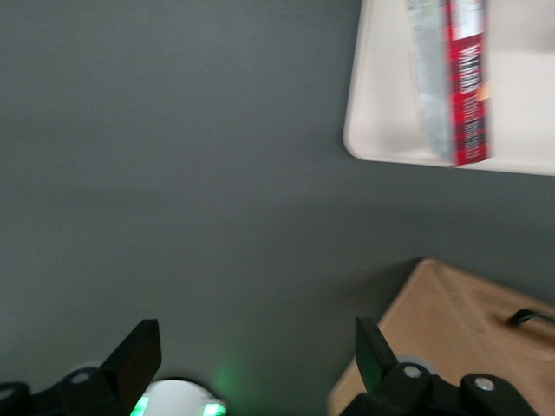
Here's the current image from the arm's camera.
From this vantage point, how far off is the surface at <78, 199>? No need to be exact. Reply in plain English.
It's roughly 537 millimetres from the lens.
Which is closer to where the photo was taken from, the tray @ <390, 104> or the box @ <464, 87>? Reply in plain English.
The box sits closer.
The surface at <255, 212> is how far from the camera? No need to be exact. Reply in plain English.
Maybe 523 millimetres.
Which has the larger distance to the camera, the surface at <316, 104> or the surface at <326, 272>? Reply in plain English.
The surface at <326, 272> is farther.
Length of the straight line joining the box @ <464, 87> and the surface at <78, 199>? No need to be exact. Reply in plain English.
My estimate is 550 millimetres.
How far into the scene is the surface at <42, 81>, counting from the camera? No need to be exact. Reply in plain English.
Maybe 462 millimetres.
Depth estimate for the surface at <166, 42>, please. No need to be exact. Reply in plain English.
It's roughly 430 millimetres from the lens.
